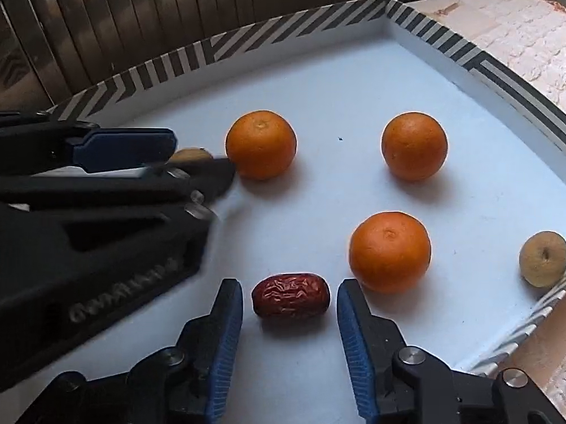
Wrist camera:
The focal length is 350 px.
[request] Suppose a toss meant for the red date hit the orange at (390, 252) instead. Did it go wide to the right or left of the target, as seen by the camera?
[reply] right
[request] Cutting the photo along a vertical line between the orange at (390, 252) and the red date, which half, right or left, would the red date end up in?
[reply] left
